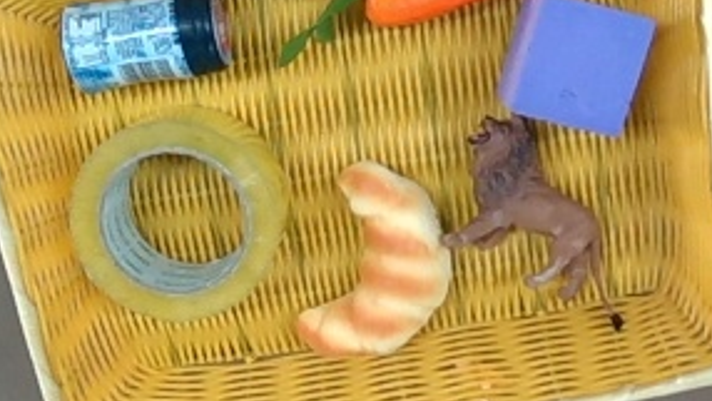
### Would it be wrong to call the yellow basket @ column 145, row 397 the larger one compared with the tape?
No.

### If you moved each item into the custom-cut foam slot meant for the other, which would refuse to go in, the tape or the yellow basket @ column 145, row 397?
The yellow basket.

